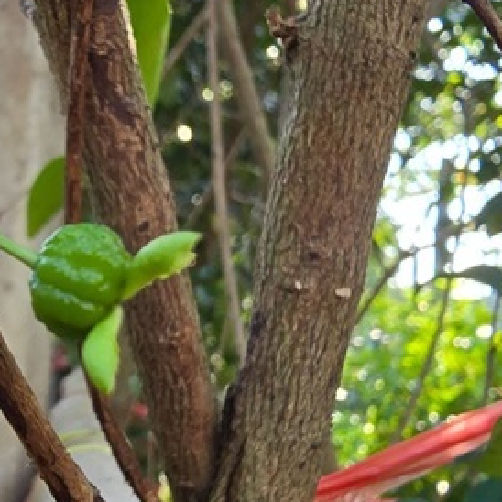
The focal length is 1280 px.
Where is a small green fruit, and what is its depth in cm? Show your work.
Location: (77, 277)
Endpoints: (52, 330), (105, 226)
Size in pixels = sqrt((105 - 52)^2 + (330 - 226)^2) = 117 px
Physical size ≈ 2.9 cm
Distance from the camera = focal length * physical size / size in pixels = 1280 * 2.9 / 117 = 31.7 cm
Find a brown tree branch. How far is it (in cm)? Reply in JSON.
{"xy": [110, 94], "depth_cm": 41.0}
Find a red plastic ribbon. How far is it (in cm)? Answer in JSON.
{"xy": [420, 455], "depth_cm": 59.6}
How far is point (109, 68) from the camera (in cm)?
40.6
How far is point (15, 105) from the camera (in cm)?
80.0
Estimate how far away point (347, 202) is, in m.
0.424
